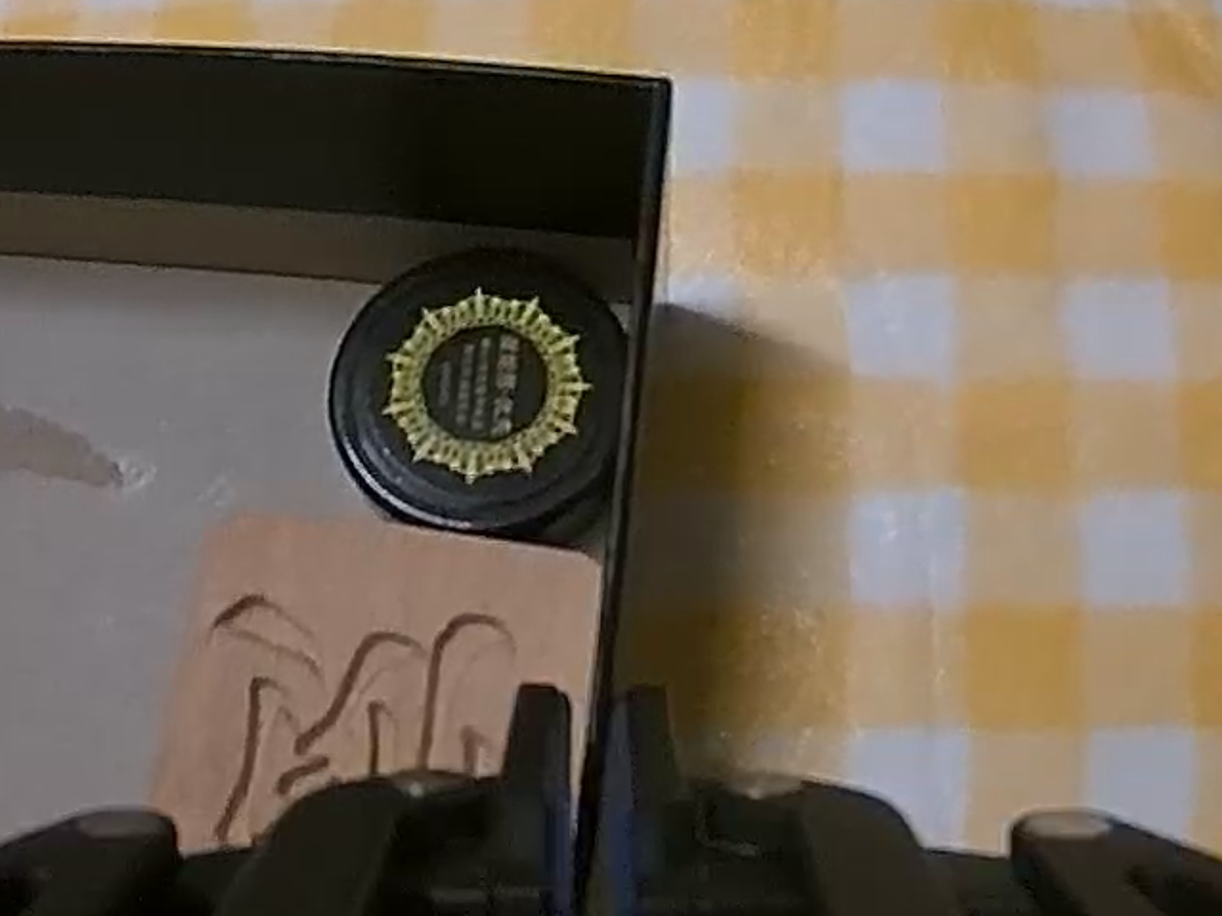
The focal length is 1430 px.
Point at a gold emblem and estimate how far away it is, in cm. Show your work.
Location: (486, 391)
Endpoints: (393, 421), (576, 353)
Span in pixels = √((576 - 393)² + (421 - 353)²) = 195 px
Real span ≈ 3.1 cm
Depth = focal length × real span / span in pixels = 1430 × 3.1 / 195 = 22.7 cm
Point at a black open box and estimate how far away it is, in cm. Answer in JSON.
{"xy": [113, 132], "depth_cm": 22.1}
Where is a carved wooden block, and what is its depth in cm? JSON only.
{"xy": [377, 670], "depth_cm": 21.0}
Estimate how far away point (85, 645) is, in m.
0.23
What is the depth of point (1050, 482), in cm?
23.3
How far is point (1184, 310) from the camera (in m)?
0.24
